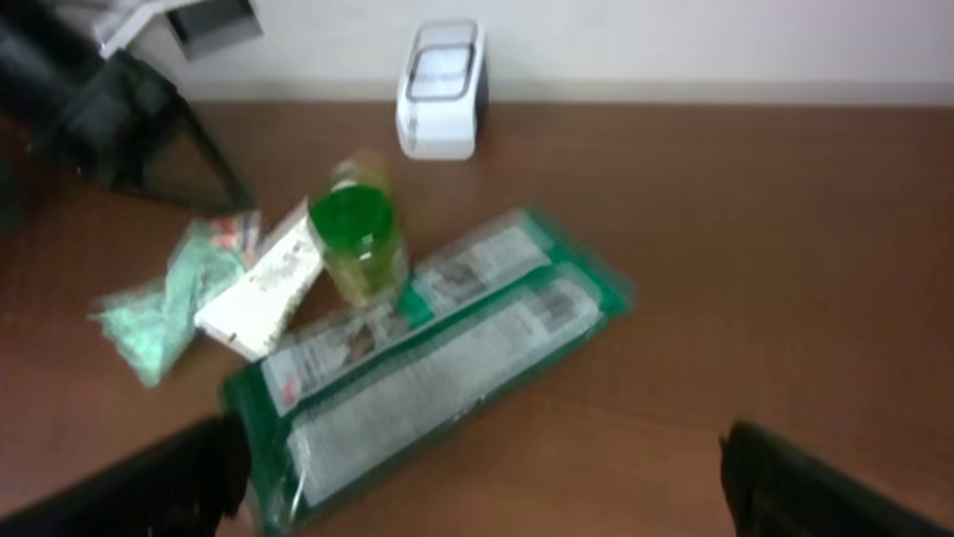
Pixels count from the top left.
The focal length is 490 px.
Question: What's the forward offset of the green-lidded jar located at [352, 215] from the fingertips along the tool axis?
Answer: Approximately 28.3 cm.

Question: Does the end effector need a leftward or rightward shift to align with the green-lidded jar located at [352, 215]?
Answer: Left.

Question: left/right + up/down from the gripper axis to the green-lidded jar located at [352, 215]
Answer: 9.4 cm to the left; 4.7 cm down.

